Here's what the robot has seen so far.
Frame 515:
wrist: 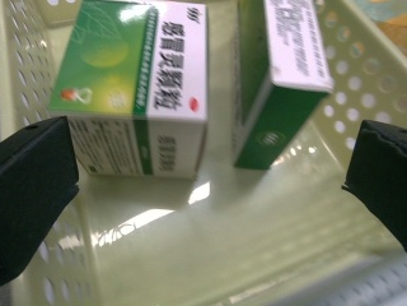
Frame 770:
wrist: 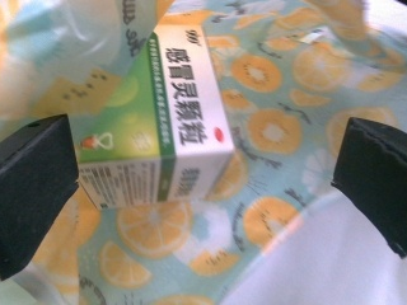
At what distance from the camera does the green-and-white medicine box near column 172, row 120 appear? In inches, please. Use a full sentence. The green-and-white medicine box near column 172, row 120 lies at roughly 5.2in from the camera.
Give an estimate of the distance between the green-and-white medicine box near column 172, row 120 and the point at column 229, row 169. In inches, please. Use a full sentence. The green-and-white medicine box near column 172, row 120 and the point at column 229, row 169 are 3.4in apart.
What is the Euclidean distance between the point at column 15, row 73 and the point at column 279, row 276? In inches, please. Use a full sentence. The real-world distance between the point at column 15, row 73 and the point at column 279, row 276 is approximately 7.0in.
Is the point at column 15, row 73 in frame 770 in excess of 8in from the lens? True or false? False
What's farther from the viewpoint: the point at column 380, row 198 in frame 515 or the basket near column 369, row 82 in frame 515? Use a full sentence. Given the point at column 380, row 198 in frame 515 and the basket near column 369, row 82 in frame 515, the farther one from the lens is the basket near column 369, row 82 in frame 515.
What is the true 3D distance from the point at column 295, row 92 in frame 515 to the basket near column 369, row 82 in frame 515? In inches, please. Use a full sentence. The point at column 295, row 92 in frame 515 and the basket near column 369, row 82 in frame 515 are 3.2in apart.
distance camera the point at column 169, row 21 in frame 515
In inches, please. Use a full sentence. The camera sees the point at column 169, row 21 in frame 515 at a depth of 6.2in.
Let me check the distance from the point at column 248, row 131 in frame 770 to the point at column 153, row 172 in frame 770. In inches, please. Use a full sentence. The point at column 248, row 131 in frame 770 and the point at column 153, row 172 in frame 770 sit about 4.4in from each other.
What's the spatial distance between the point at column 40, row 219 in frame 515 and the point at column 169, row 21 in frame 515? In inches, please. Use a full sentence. The point at column 169, row 21 in frame 515 lies at a distance from the point at column 40, row 219 in frame 515 of about 5.2in.
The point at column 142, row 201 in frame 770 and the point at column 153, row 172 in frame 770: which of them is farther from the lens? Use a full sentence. Between the point at column 142, row 201 in frame 770 and the point at column 153, row 172 in frame 770, the greater distance from the camera belongs to the point at column 142, row 201 in frame 770.
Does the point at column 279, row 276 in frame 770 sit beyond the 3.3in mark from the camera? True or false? True
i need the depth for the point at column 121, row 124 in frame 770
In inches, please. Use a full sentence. The depth of the point at column 121, row 124 in frame 770 is 5.0in.
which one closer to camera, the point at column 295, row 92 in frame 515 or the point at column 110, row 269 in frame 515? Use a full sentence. Of the point at column 295, row 92 in frame 515 and the point at column 110, row 269 in frame 515, the camera is closer to the point at column 295, row 92 in frame 515.
